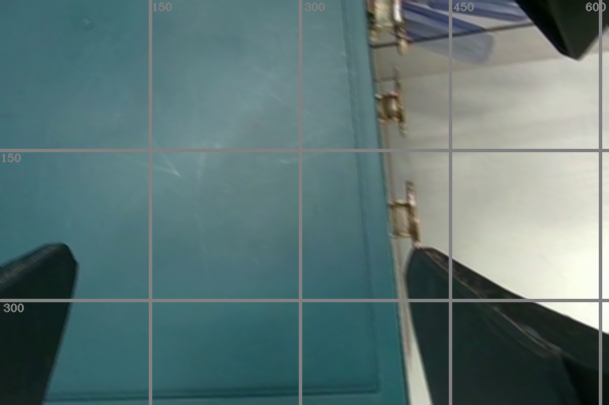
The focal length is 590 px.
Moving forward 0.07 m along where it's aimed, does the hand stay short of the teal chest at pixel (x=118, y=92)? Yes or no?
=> Yes
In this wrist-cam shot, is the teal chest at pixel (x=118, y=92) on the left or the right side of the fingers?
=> Left
